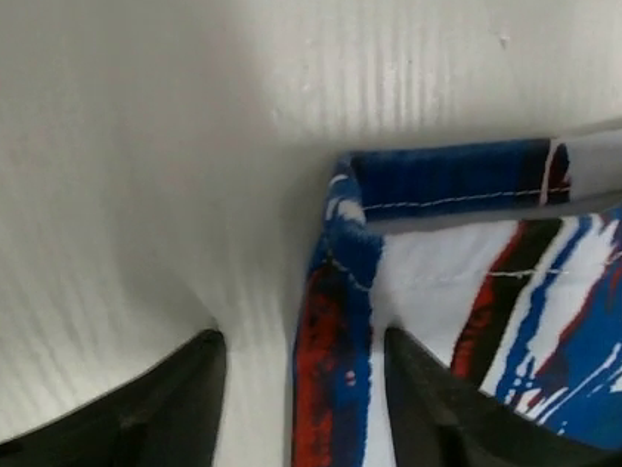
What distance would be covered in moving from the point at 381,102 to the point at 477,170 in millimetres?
28

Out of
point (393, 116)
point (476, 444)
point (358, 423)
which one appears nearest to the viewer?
point (476, 444)

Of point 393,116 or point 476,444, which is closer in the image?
point 476,444

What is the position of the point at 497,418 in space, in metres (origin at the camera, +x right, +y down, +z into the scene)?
(0.028, 0.027, 0.083)

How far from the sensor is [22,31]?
10.5 cm

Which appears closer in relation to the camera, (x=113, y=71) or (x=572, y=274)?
(x=113, y=71)

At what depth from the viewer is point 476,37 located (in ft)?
0.41

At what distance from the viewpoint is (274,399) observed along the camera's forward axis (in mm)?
157

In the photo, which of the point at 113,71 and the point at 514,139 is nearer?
the point at 113,71

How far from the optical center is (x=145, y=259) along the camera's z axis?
13.0 centimetres

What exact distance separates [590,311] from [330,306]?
0.07 m

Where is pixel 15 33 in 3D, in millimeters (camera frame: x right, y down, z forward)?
(-52, -35, 105)

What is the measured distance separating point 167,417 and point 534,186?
9.8 cm

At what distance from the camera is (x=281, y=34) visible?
0.12m

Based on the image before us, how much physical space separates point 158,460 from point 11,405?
7.1 centimetres

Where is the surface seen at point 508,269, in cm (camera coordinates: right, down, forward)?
(4.8, 0.9, 13.7)

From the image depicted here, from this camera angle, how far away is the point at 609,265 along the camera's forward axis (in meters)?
0.14

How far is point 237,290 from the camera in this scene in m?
0.14

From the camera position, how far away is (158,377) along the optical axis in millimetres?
105

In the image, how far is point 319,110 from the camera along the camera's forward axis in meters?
0.12

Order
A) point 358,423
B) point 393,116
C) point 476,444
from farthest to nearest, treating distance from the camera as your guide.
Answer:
point 358,423 > point 393,116 > point 476,444

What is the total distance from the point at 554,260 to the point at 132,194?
0.324ft

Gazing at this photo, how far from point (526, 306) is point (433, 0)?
76mm
